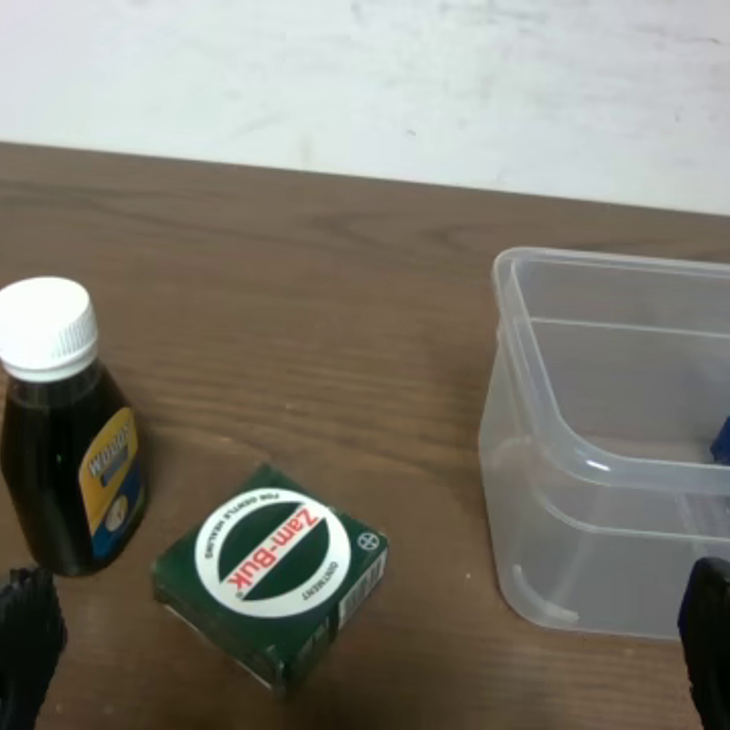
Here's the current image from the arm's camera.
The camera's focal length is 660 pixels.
If you want to line up with the white cap seen at (x=37, y=311), is it a left or a right move?
left
If you want to line up with the container seen at (x=655, y=345), is it a left or a right move?
right
If you want to line up with the bottle seen at (x=69, y=436), is it a left or a right move?
left
If you want to line up with the green Zam-Buk box seen at (x=266, y=576), is it a left or a right move?
left
